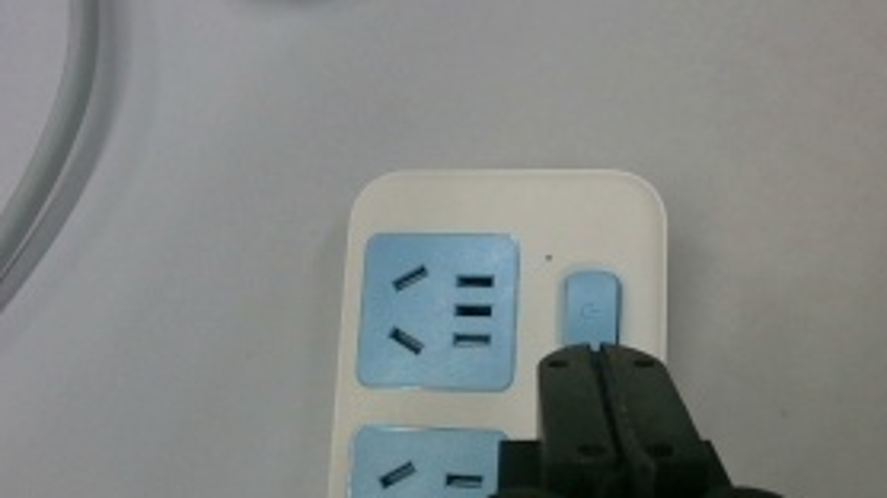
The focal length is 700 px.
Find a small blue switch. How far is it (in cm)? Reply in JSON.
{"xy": [591, 308], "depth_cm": 14.5}
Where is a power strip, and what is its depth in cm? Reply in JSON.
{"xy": [502, 375], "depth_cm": 14.6}
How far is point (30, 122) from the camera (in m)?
0.20
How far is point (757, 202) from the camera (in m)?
0.18
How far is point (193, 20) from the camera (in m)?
0.20
